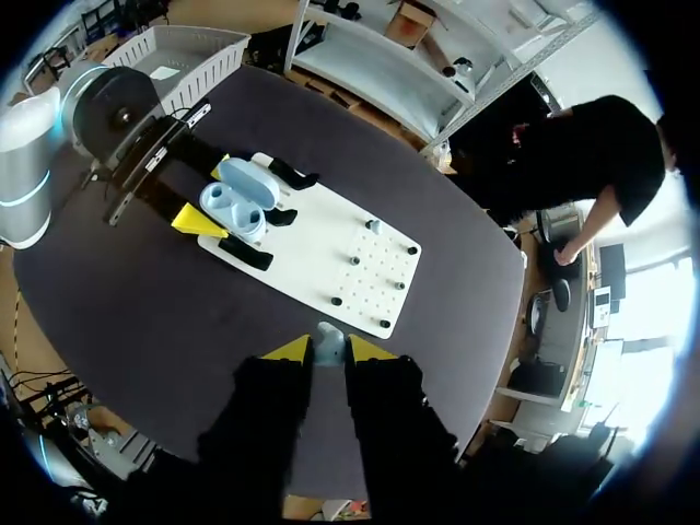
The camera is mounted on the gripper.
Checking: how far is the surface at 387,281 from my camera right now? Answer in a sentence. In camera coordinates, the surface at 387,281 has a depth of 332mm.
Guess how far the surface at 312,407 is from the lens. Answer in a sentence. From the lens, the surface at 312,407 is about 273mm away.
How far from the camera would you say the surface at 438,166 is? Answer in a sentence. Relative to the camera, the surface at 438,166 sits at a depth of 1352mm.
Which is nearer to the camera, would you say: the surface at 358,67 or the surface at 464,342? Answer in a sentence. Of the surface at 358,67 and the surface at 464,342, the camera is closer to the surface at 464,342.
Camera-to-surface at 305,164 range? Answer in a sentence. The photo places the surface at 305,164 at a depth of 330mm.
